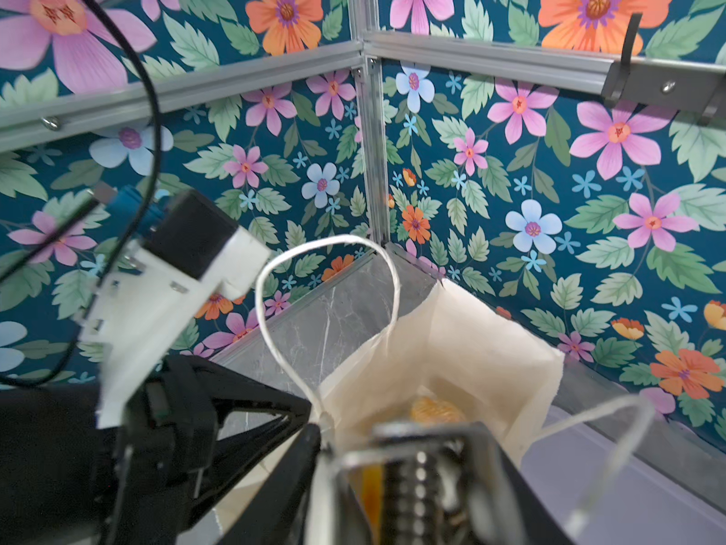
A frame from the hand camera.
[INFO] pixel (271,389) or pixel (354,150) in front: Pixel (271,389).
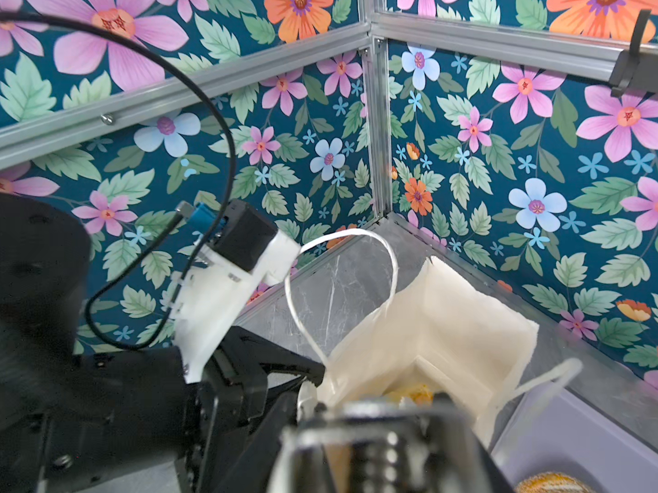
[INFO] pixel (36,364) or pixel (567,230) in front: Pixel (36,364).
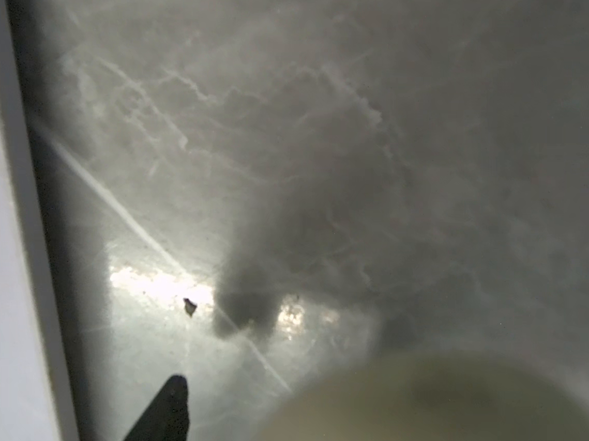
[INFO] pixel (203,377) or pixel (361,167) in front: Pixel (361,167).
